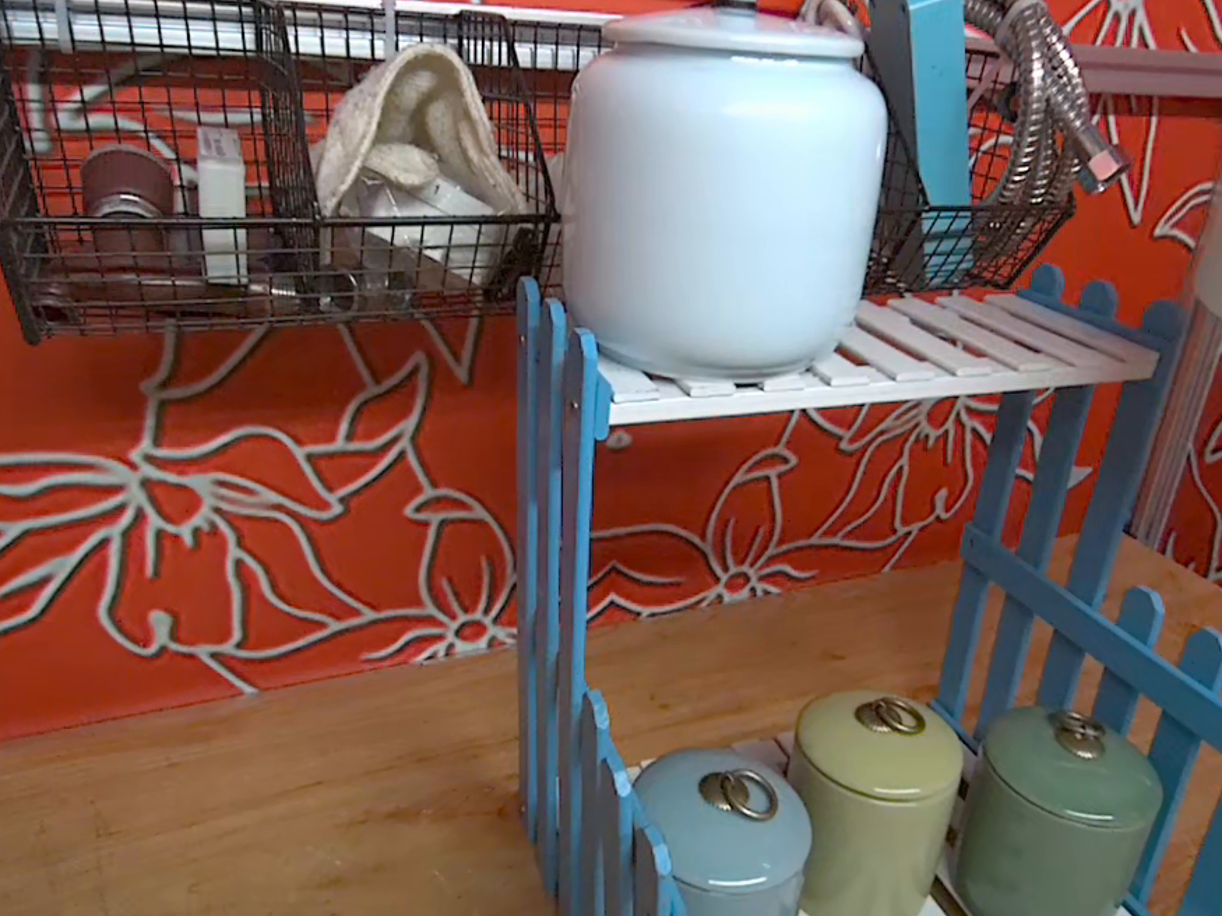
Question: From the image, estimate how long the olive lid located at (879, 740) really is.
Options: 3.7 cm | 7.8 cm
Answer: 7.8 cm

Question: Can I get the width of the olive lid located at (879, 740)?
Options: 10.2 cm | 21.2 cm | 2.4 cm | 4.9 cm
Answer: 4.9 cm

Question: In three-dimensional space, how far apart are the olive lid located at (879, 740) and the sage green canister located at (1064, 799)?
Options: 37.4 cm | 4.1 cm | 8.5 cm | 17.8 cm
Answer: 8.5 cm

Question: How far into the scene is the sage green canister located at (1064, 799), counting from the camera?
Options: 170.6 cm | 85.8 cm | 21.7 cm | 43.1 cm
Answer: 43.1 cm

